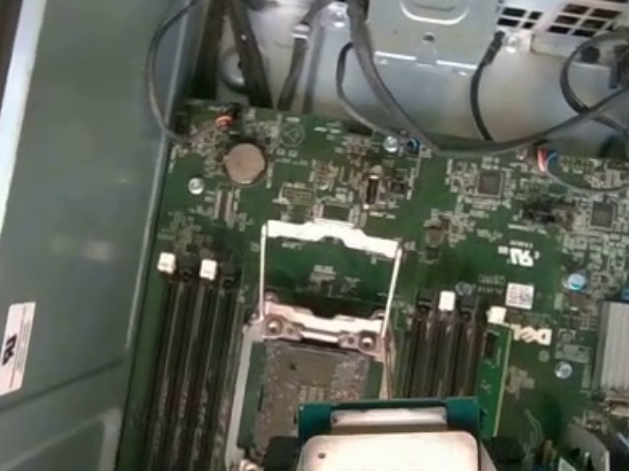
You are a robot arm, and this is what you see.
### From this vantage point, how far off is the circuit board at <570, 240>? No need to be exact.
31 cm

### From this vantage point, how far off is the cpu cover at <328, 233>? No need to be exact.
32 cm

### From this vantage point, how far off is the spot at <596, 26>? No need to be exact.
30 cm

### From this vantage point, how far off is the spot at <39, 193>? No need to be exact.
22 cm

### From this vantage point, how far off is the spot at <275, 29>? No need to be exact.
35 cm

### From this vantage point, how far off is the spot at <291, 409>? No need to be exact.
32 cm

